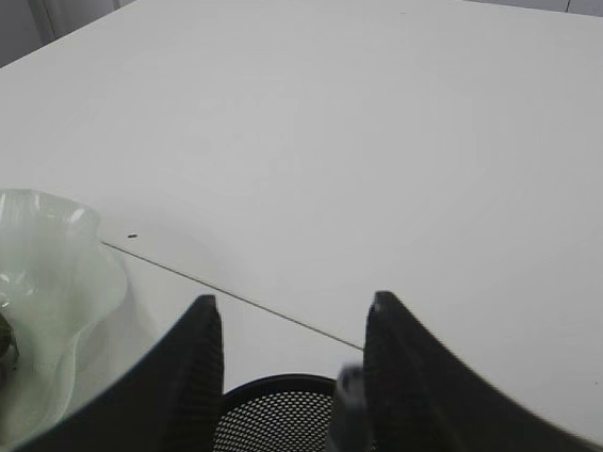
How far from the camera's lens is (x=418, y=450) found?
8.2 cm

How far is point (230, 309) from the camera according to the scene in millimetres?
343

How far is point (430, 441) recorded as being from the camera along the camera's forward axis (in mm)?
74

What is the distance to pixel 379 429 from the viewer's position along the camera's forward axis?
0.11 metres

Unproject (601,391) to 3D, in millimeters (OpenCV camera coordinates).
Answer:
(161, 89, 290)

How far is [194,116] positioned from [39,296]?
25.1 centimetres

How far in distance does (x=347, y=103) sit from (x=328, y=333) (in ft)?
0.96

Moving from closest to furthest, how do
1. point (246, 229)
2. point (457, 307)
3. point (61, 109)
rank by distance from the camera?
point (457, 307) < point (246, 229) < point (61, 109)

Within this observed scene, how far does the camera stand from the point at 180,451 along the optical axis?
0.270ft

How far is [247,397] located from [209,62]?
53.0 centimetres

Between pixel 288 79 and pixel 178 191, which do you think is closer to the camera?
pixel 178 191

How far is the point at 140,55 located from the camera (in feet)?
2.16

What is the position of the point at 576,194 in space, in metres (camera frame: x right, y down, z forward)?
(0.215, -0.025, 0.412)

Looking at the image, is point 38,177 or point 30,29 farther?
point 30,29

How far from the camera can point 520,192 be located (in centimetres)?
41.8

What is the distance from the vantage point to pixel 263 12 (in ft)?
2.46

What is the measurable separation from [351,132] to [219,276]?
21.0 cm

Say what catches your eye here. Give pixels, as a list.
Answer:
- ruler [347,416]
